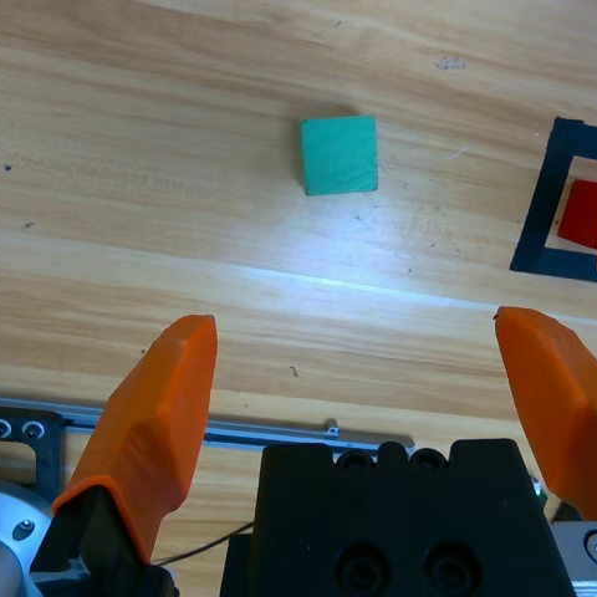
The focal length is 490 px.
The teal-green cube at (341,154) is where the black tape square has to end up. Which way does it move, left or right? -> left
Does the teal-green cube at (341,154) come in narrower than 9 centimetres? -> yes
